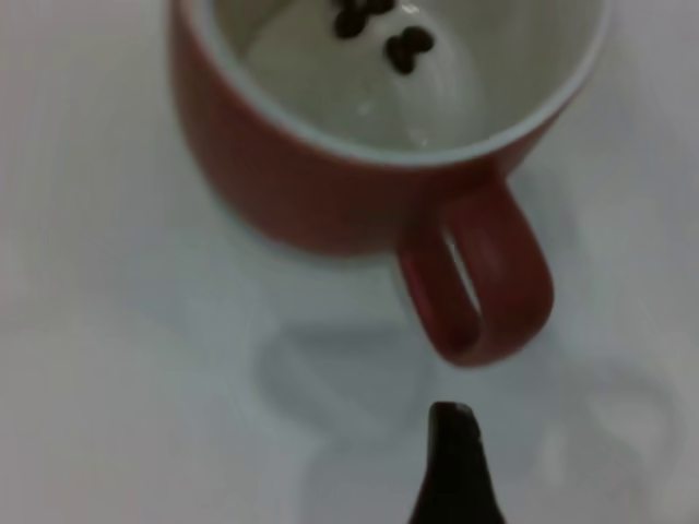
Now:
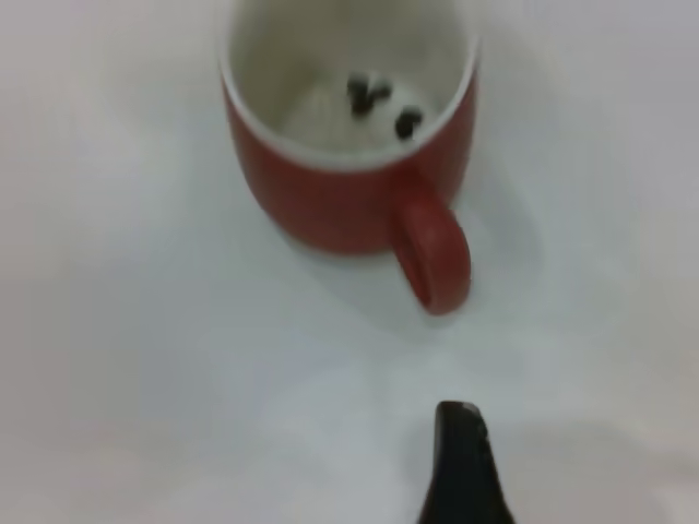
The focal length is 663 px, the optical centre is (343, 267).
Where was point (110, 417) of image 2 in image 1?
out of view
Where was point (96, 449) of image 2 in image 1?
out of view
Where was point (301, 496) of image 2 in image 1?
out of view
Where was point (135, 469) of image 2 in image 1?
out of view
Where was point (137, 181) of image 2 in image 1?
out of view
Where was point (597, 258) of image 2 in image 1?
out of view
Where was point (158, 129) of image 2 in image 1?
out of view
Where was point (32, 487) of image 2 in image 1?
out of view
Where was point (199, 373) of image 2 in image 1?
out of view
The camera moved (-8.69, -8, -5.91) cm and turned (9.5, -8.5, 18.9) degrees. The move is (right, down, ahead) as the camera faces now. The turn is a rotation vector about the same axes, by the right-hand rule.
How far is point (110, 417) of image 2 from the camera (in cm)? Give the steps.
In image 1: out of view, so can't triangulate
Estimated depth ~ 28.6 cm
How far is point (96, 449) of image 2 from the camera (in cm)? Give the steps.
In image 1: out of view, so can't triangulate
Estimated depth ~ 28.4 cm
